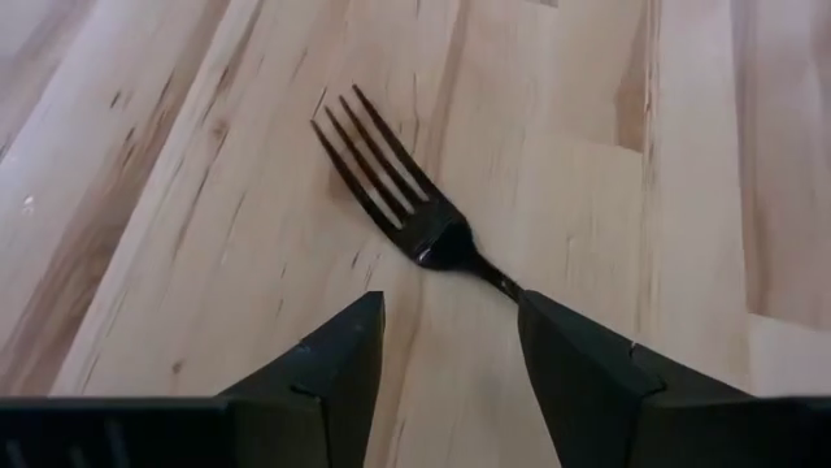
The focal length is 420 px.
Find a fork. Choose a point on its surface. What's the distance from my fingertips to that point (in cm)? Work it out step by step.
Where the fingertips would meet: pixel (457, 311), depth ≈ 11.0 cm
Fork: pixel (429, 229), depth ≈ 14.4 cm
Ahead = object depth − fingertip depth = 14.4 − 11.0 = 3.4 cm
Right of the fingertips ≈ -0.6 cm
Down from the fingertips ≈ -2.2 cm
Distance = √(ahead² + right² + down²) = √(3.4² + (-0.6)² + (-2.2)²) = 4.1 cm
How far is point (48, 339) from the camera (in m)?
0.120
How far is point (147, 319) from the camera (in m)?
0.125
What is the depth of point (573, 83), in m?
0.176
